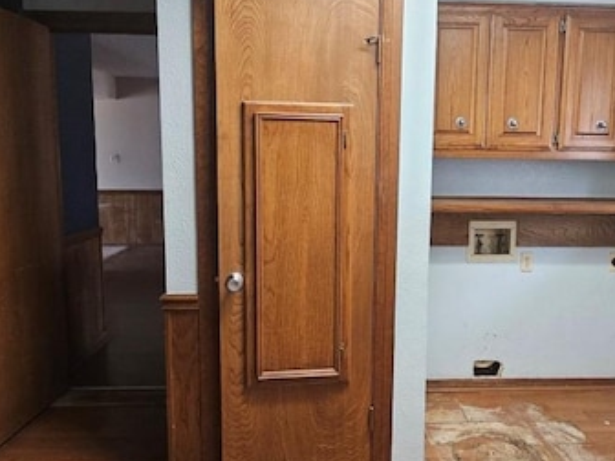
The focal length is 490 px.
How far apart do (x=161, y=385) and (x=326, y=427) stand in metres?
1.37

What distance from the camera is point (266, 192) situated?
176 cm

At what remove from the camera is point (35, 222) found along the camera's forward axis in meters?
2.55

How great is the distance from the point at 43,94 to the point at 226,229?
4.84 feet

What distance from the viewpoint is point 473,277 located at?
269 centimetres

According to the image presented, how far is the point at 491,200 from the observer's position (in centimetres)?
253

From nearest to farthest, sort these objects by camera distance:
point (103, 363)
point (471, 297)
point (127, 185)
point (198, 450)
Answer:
point (198, 450)
point (471, 297)
point (103, 363)
point (127, 185)

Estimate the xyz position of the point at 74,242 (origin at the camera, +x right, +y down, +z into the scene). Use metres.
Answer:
(-1.39, 0.06, 3.09)

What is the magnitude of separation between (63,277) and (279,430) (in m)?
1.61

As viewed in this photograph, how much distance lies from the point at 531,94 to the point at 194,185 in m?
1.67

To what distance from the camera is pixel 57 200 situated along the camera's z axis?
276 centimetres

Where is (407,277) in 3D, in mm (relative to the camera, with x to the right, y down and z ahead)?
(389, 175, 1861)

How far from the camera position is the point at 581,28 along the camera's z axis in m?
2.25

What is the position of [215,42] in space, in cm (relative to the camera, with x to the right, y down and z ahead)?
(-31, -65, 169)

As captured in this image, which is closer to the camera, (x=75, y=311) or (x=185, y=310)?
(x=185, y=310)

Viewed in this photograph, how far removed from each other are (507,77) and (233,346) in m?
1.78

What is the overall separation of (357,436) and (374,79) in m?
1.36

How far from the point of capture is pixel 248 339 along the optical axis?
186 centimetres

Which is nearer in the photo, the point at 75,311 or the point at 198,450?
the point at 198,450

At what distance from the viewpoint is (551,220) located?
103 inches

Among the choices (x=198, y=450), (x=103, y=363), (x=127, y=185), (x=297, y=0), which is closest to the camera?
(x=297, y=0)

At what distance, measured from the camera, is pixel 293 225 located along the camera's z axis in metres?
1.78

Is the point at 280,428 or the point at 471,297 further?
the point at 471,297
